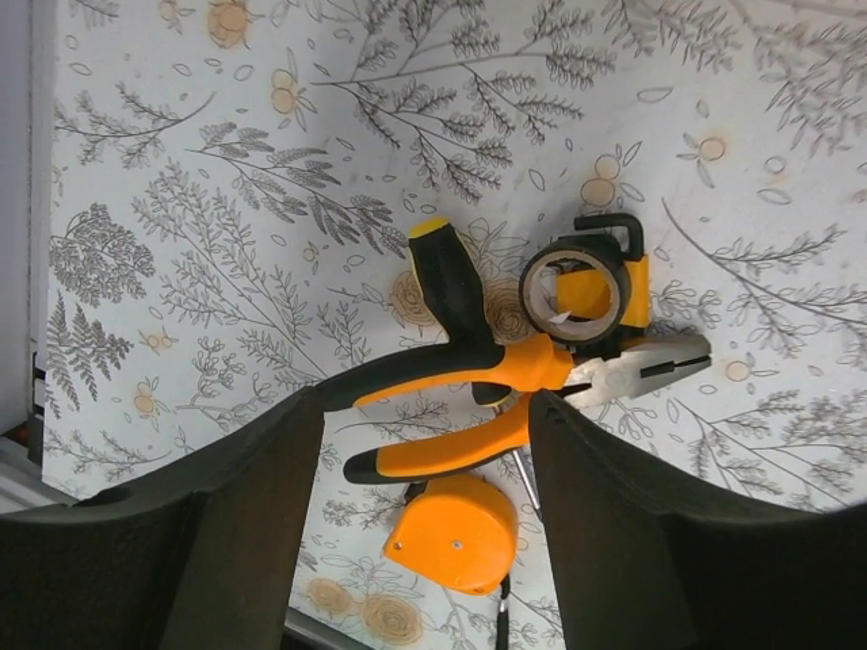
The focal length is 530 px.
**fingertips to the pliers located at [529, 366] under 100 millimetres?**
yes

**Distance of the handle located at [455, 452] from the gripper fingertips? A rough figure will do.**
3 inches

